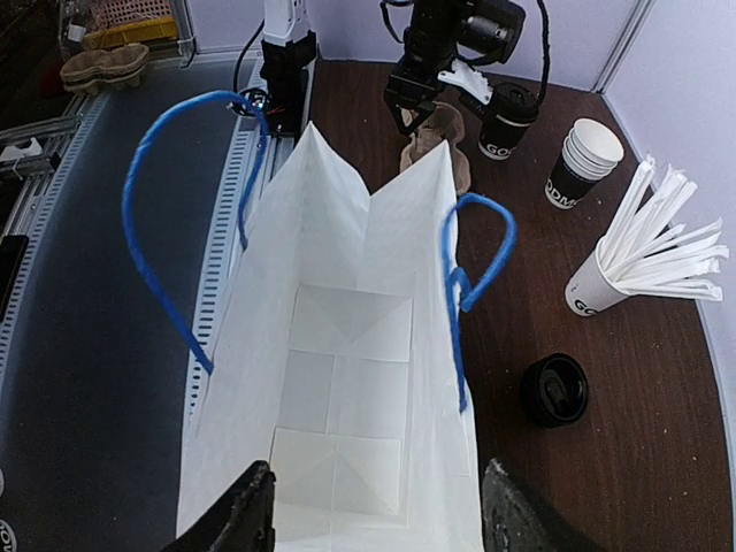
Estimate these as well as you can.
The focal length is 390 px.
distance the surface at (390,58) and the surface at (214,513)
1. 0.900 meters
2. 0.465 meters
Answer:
1
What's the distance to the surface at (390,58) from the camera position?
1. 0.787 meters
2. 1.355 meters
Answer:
1
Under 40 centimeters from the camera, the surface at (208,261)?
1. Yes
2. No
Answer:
2
